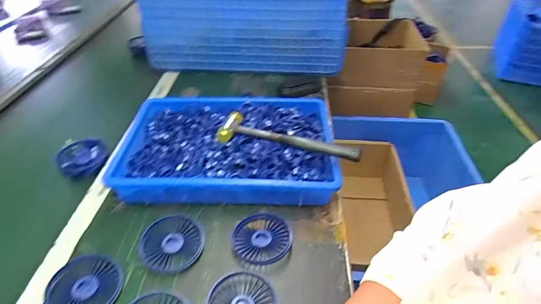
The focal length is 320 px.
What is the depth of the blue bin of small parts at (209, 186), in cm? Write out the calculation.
Edge pixels: (104, 172), (341, 172)
Real span across the line of sight ~ 43.4 cm
Span in pixels = 341 - 104 = 237 px
Distance from the camera = focal length * real span / span in pixels = 320 * 43.4 / 237 = 58.6 cm
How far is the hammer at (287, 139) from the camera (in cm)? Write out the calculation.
Edge pixels: (217, 129), (361, 151)
Real span across the line of sight ~ 24.2 cm
Span in pixels = sqrt((361 - 217)**2 + (151 - 129)**2) = 146 px
Distance from the camera = focal length * real span / span in pixels = 320 * 24.2 / 146 = 53.0 cm
